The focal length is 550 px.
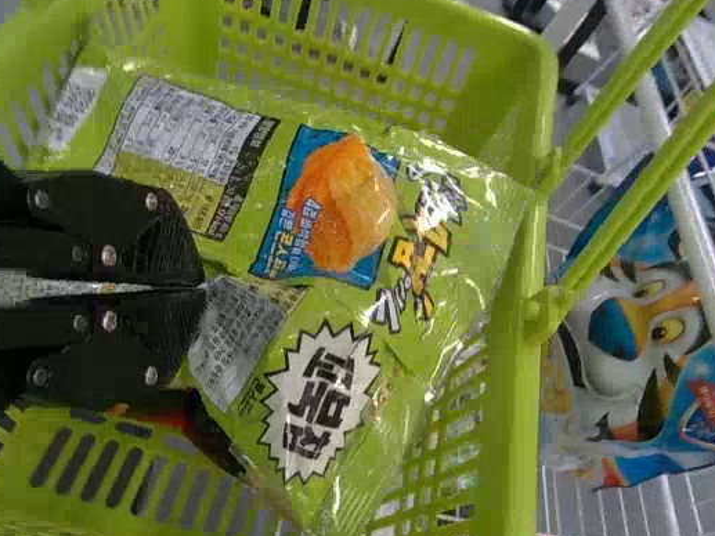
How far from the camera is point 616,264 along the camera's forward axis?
1.465ft

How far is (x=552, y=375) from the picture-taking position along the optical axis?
0.462 m

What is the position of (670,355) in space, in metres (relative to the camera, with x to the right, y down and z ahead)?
(0.228, 0.064, 0.383)

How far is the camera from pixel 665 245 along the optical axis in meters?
0.415

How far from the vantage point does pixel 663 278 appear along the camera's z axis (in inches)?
16.11

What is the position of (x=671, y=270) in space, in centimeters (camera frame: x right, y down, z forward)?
(24.3, 0.1, 40.7)

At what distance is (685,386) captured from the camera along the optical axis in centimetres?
36.7

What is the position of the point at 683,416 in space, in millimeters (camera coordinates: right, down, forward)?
(227, 104, 362)

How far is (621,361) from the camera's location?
1.344 feet

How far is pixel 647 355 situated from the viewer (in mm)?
395

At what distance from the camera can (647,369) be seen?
0.392 metres

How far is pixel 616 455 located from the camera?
0.417 metres
